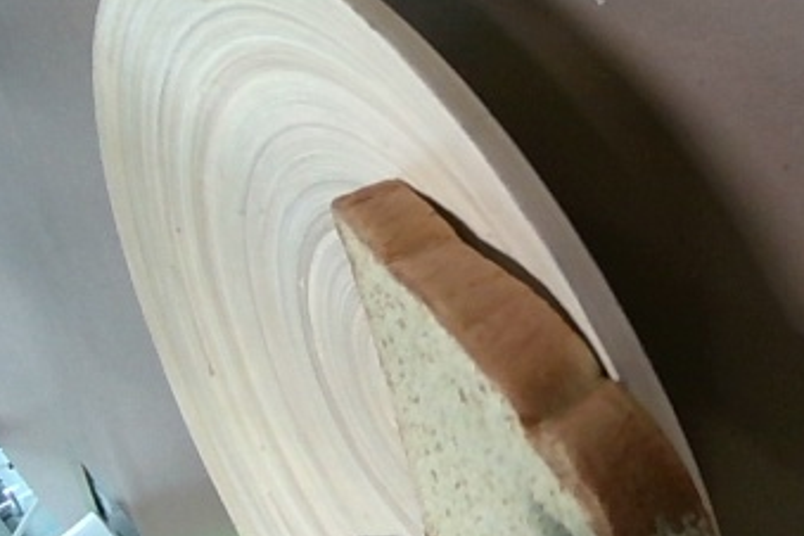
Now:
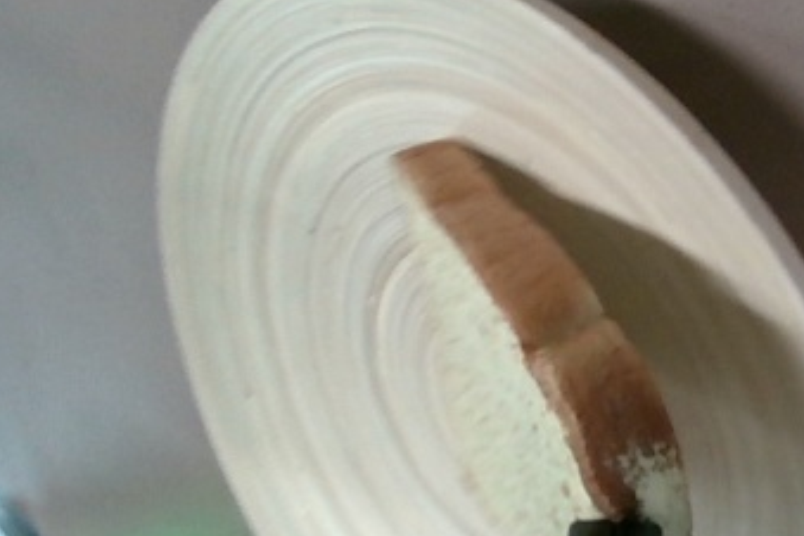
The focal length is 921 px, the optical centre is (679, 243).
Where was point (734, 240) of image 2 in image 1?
[485, 190]
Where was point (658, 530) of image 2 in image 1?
on the gripper
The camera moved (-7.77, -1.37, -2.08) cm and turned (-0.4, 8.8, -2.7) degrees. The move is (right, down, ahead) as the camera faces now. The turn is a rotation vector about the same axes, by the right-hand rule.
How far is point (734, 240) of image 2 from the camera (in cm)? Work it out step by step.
Match in image 1: (485, 190)
Lens distortion: small
Without the rotation = (485, 190) rotated by (0.4, -8.8, 2.7) degrees = (334, 168)
Parallax in x = 334 - 734 = -400 px
Pixels from centre = 334 - 679 = -345 px
Depth = (focal length * move right - pixels from centre * move ahead) / parallax = (921 * (-7.77) - (-345) * (-2.08)) / (-400) = (-7156.17 - 717.6) / (-400) = -7873.77 / (-400) = 19.7 cm
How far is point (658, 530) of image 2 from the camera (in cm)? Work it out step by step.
Match in image 1: it moves with the camera, so can't triangulate
Estimated depth ≈ 15.5 cm
